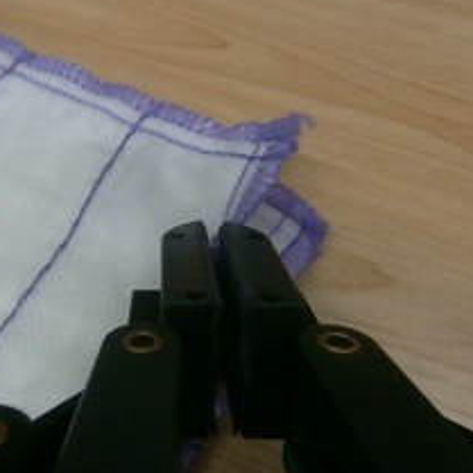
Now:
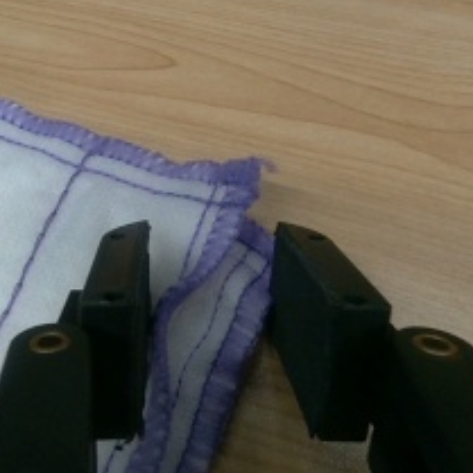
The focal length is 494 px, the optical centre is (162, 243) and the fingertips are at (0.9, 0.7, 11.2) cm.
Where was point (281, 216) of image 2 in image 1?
[316, 186]
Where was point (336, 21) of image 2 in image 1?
[380, 22]
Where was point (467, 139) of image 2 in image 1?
out of view
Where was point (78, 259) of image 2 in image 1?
[131, 201]
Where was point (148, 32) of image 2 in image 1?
[204, 15]
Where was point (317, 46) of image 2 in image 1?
[361, 42]
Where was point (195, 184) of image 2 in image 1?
[241, 143]
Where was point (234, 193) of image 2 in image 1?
[274, 147]
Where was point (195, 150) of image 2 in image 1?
[242, 116]
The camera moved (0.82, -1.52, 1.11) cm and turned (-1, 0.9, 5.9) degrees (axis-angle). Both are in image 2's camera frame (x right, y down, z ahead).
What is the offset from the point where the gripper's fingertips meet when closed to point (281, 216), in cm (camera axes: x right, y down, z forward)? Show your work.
Match in image 1: (316, 186)
Lens distortion: small
With the camera's turn undone = (316, 186) rotated by (1, -0.9, -5.9) degrees = (301, 162)
Parallax in y = 162 − 216 = -54 px
Pixels from centre = 162 − 243 = -81 px
Depth = (focal length × move down − pixels from centre × move ahead) ÷ parallax = (494 × (-1.52) − (-81) × 1.11) ÷ (-54) = (-750.88 − (-89.91)) ÷ (-54) = -660.97 ÷ (-54) = 12.2 cm
Right of the camera = (x − centre x) × depth ÷ focal length = (281 − 162) × 12.2 ÷ 494 = 2.9 cm
Down from the camera = (y − centre y) × depth ÷ focal length = (216 − 243) × 12.2 ÷ 494 = -0.7 cm
From the fingertips = (right, down, depth) − fingertips = (2.9, -0.7, 12.2) − (0.9, 0.7, 11.2) = (2.0, -1.4, 1.0) cm
Between the fingers? maybe
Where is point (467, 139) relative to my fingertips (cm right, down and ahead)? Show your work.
Match in image 1: out of view, so can't triangulate
Estimated depth ≈ 12.9 cm
Right of the camera ≈ 8.1 cm
Down from the camera ≈ -2.8 cm
From the fingertips = (right, down, depth) − fingertips = (8.1, -2.8, 12.9) − (0.9, 0.7, 11.2) = (7.2, -3.5, 1.7) cm
Between the fingers? no
